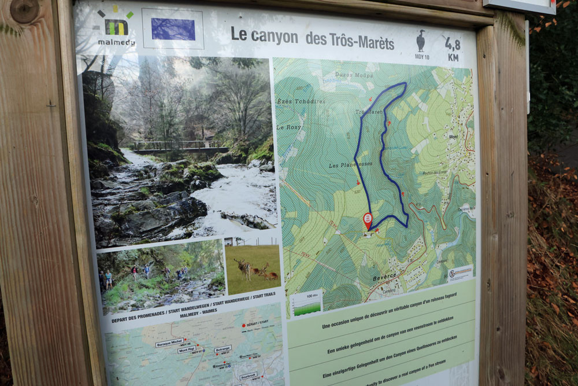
1. Can you estimate how wide the photo of deer near column 252, row 264 actually is?
(A) 36.5 centimetres (B) 11.5 centimetres (C) 6.4 centimetres (D) 20.5 centimetres
(B)
2. distance camera the photo of deer near column 252, row 264
(A) 83.2 centimetres (B) 224.4 centimetres (C) 136.7 centimetres (D) 368.5 centimetres
(A)
